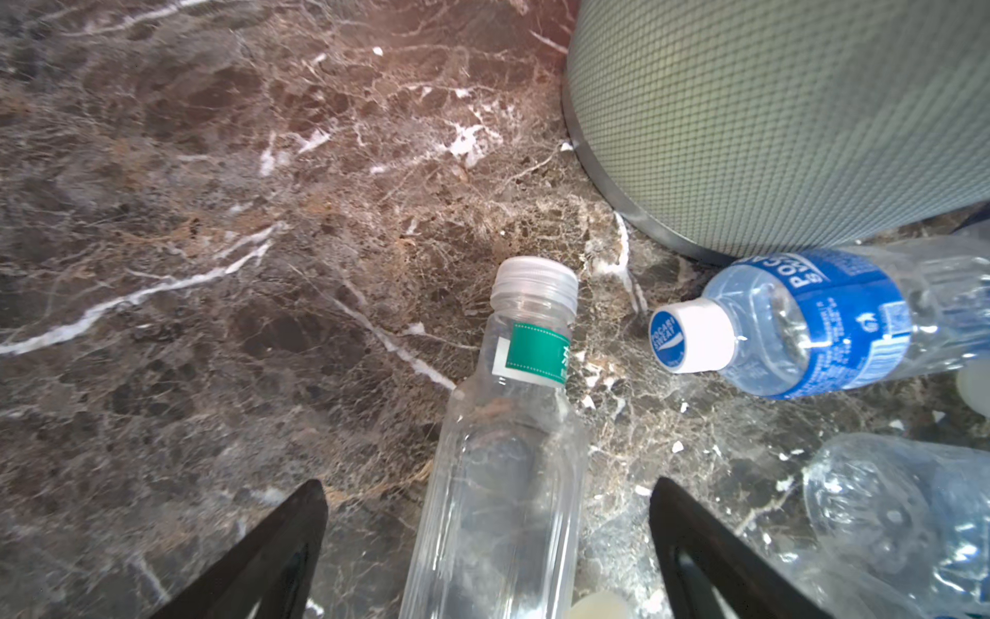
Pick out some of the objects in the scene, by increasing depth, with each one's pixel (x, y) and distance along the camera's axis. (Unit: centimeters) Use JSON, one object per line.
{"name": "gray mesh trash bin", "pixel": [723, 130], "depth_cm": 14.2}
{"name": "clear plastic bottle", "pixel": [788, 325], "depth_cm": 14.3}
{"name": "clear plastic bottle", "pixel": [497, 533], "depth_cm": 17.0}
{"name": "clear plastic bottle", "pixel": [844, 590], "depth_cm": 17.6}

